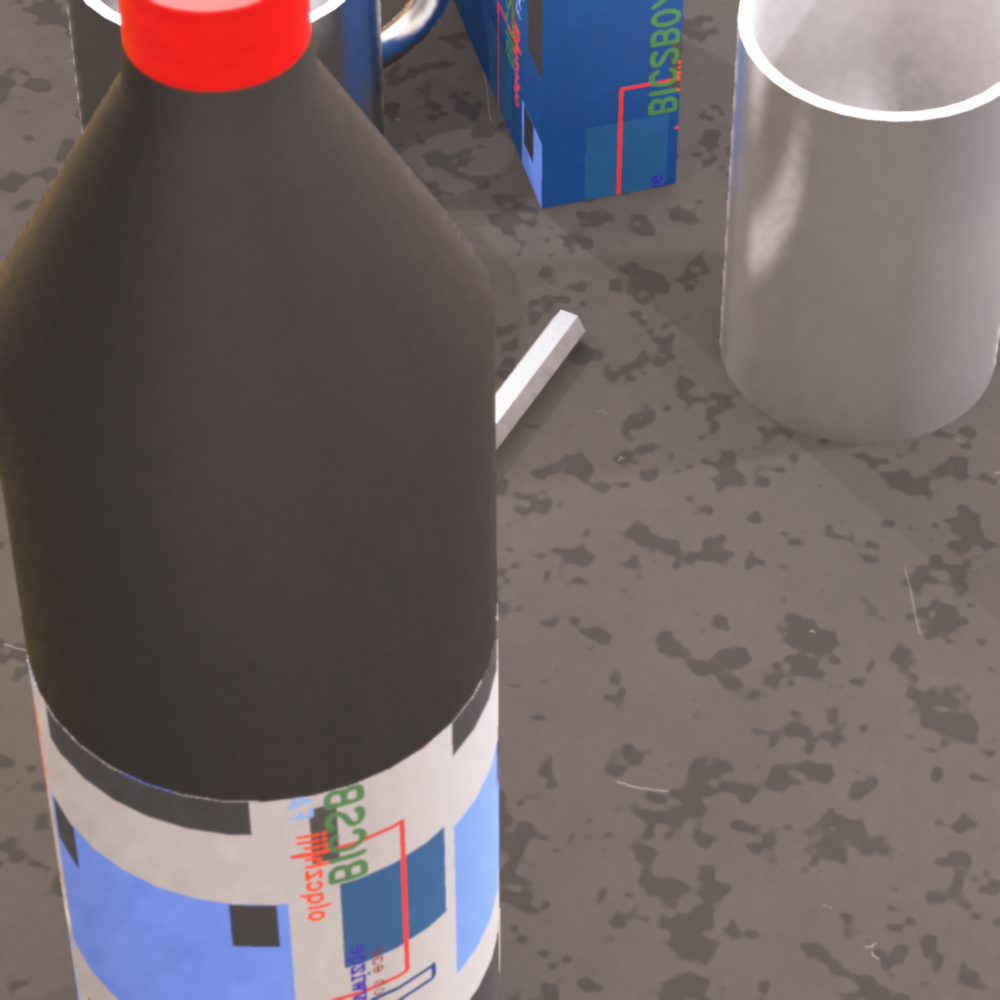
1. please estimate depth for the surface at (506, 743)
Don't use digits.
Eighty-five centimetres
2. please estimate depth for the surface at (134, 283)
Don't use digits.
Fifty-eight centimetres
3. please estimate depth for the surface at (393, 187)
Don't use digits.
Fifty-nine centimetres
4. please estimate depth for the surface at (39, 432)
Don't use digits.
Fifty-nine centimetres
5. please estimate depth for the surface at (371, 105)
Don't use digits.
Ninety-five centimetres
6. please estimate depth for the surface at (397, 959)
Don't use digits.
Sixty-nine centimetres
